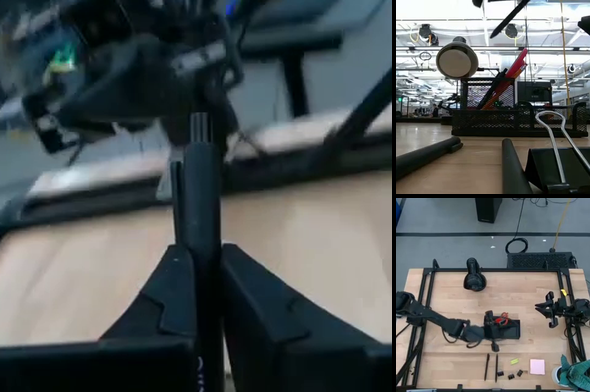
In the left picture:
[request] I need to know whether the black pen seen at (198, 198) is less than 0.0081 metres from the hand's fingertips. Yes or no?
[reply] no
